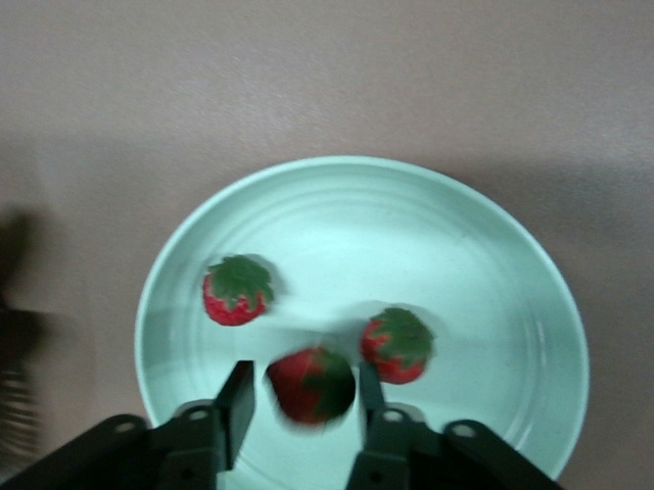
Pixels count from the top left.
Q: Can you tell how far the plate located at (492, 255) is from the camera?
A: 6.5 inches
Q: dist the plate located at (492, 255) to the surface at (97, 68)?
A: 7.8 inches
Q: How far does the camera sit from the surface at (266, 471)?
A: 8.2 inches
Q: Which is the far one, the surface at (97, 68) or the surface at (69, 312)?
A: The surface at (69, 312)
